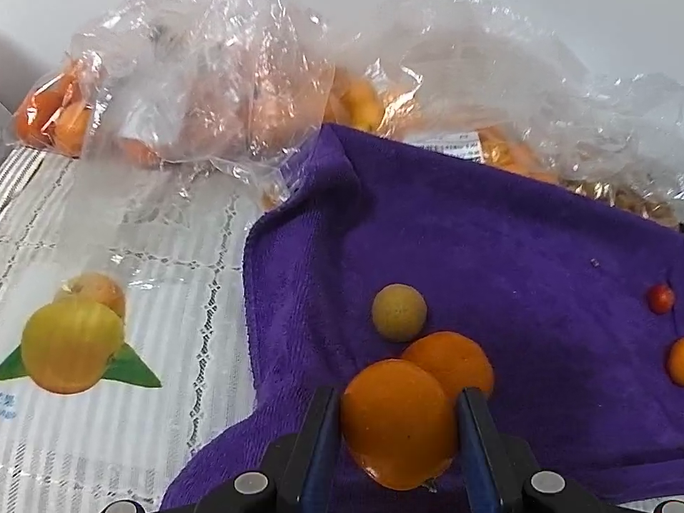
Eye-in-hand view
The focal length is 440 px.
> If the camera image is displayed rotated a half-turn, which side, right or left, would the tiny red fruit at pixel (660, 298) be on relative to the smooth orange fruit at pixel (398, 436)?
Left
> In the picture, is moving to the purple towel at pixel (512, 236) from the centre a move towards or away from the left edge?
Away from
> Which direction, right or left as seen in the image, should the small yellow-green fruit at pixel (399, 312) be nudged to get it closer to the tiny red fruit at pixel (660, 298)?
Right
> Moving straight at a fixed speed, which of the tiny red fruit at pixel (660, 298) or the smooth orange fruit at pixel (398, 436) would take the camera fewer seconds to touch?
The smooth orange fruit
